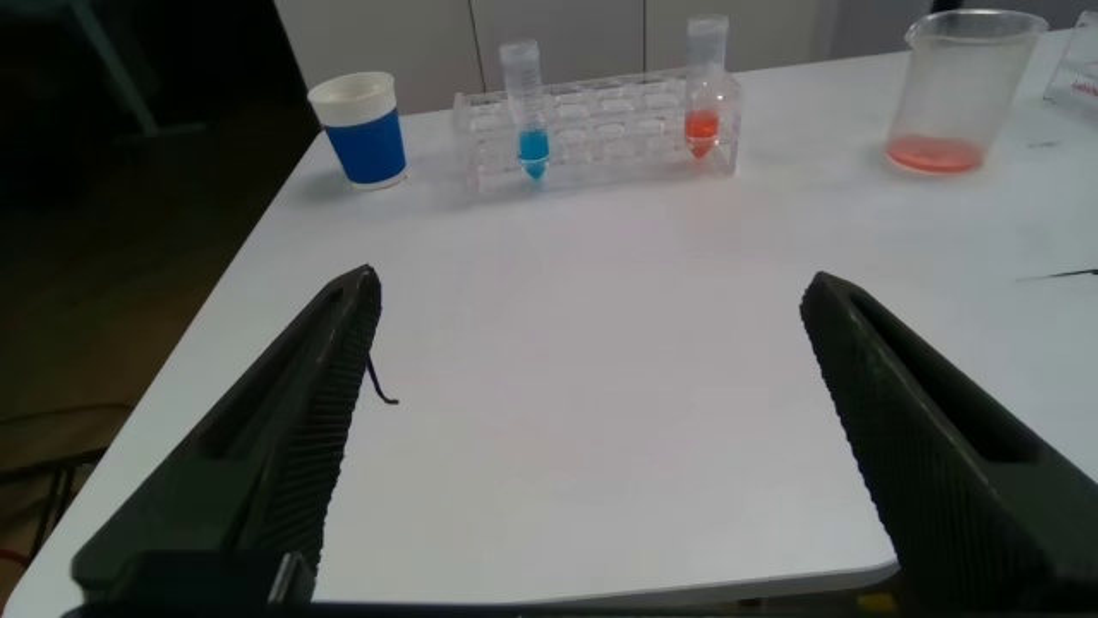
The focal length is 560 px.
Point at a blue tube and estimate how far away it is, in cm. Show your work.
Pixel: (525, 119)
Edges: (517, 41), (534, 181)
Apparent span = √((534 - 517)² + (181 - 41)²) = 141 px
True span ≈ 11.3 cm
Depth = focal length · true span / apparent span = 560 · 11.3 / 141 = 44.9 cm
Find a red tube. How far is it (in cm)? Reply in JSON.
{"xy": [704, 95], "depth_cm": 45.4}
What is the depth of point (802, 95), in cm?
58.7
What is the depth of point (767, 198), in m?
0.446
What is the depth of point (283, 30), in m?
1.149
